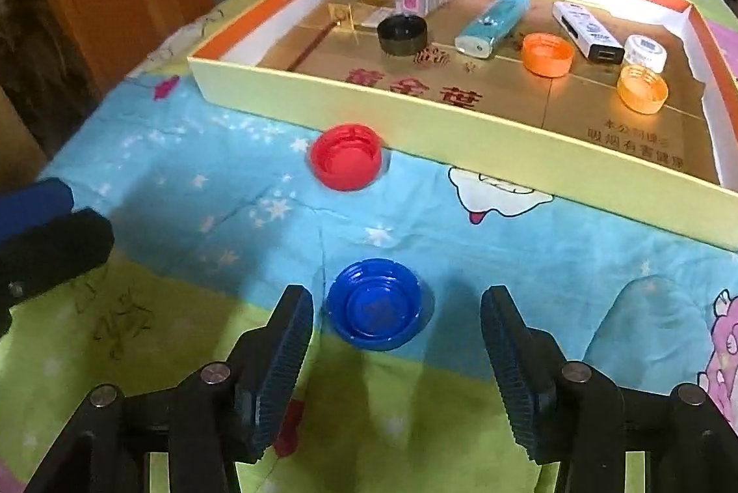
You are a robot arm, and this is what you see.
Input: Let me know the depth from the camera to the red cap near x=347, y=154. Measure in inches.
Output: about 6.8 in
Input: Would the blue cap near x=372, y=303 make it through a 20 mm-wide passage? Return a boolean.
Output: false
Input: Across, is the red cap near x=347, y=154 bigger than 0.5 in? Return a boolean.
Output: true
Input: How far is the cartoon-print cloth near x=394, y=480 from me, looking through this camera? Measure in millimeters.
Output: about 97 mm
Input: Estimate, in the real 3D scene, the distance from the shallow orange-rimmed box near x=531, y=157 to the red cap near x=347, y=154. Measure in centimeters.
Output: about 7.7 cm
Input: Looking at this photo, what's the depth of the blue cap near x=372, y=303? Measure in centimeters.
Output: about 13.4 cm
